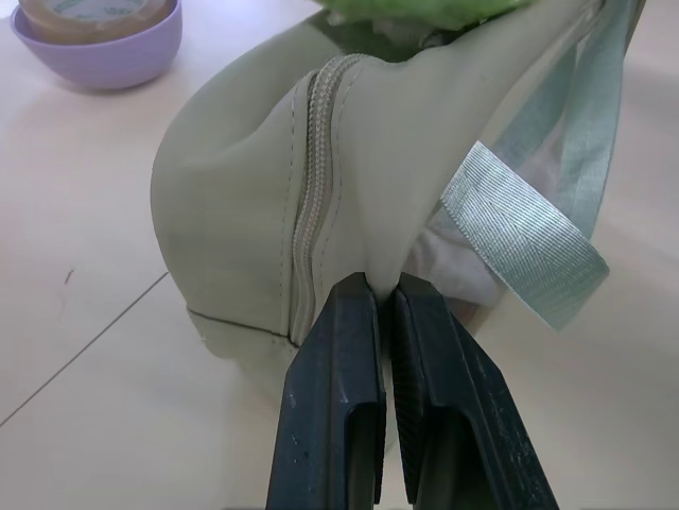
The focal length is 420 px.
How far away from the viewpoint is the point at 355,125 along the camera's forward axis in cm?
9.5

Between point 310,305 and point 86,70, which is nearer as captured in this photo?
point 310,305

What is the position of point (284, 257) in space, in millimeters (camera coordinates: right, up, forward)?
(-15, 0, 117)

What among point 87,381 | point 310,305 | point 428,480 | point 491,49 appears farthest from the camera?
point 87,381

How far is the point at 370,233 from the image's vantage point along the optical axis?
0.302 feet

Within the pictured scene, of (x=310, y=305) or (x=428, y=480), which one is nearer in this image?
(x=428, y=480)

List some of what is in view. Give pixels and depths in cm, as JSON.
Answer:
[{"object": "zipper", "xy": [310, 201], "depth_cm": 10.6}, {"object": "purple bowl", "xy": [106, 66], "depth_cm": 32.8}]

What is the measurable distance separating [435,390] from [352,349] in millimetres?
14

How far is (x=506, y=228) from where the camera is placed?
0.337 feet

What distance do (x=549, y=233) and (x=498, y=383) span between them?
5.4 centimetres

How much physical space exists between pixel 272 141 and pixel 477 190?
52 millimetres

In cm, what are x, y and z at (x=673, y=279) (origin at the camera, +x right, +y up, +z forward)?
(19.9, -1.4, 24.5)

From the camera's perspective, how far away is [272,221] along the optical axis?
11.3 cm

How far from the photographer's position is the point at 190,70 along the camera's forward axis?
0.386 meters

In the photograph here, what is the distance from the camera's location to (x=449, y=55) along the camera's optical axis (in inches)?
3.69

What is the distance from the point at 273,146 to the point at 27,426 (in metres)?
0.199

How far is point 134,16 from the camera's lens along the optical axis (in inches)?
13.06

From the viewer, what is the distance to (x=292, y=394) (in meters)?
0.063
